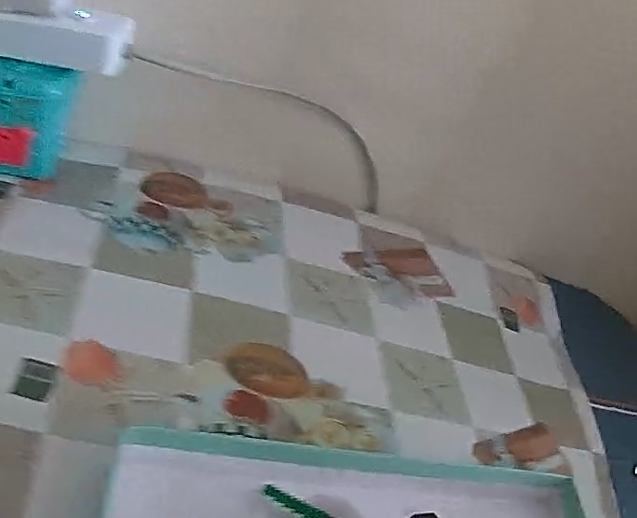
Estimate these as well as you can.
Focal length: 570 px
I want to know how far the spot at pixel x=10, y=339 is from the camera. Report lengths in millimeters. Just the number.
274
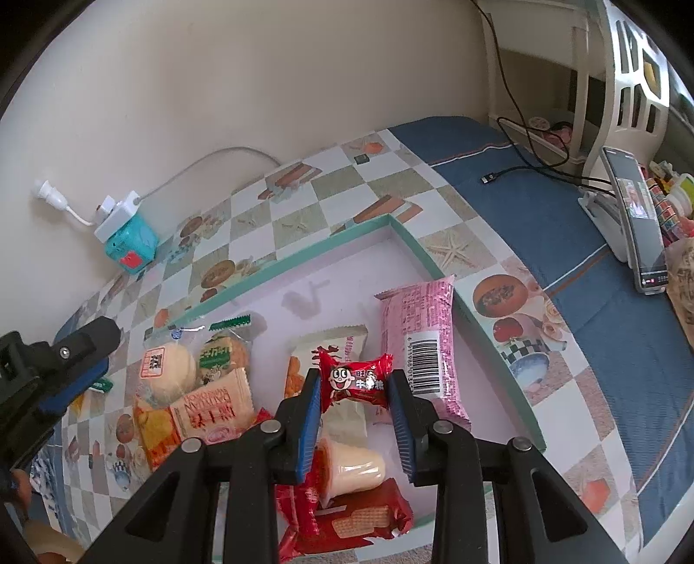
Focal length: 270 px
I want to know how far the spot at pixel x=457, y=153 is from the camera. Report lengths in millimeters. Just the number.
320
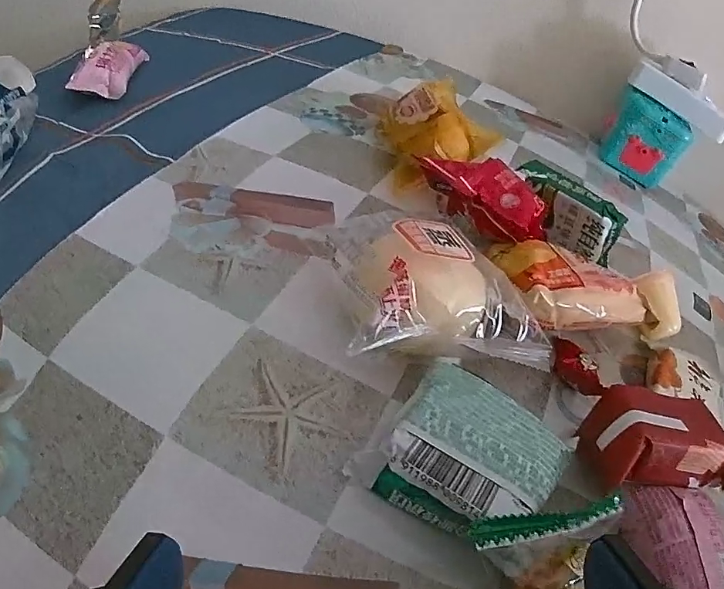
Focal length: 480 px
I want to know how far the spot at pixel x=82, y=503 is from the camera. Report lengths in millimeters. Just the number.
132
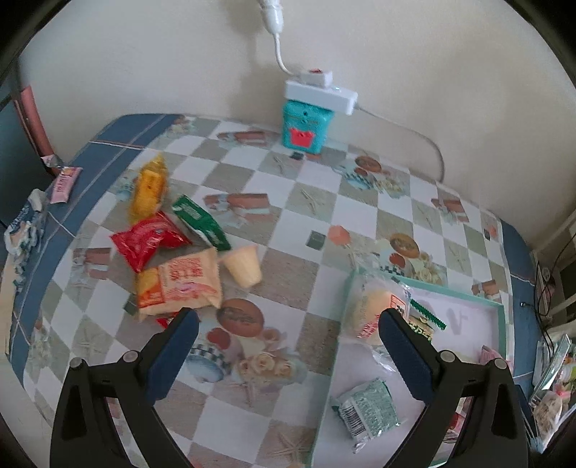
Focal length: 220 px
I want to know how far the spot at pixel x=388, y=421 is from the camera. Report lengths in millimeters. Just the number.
148
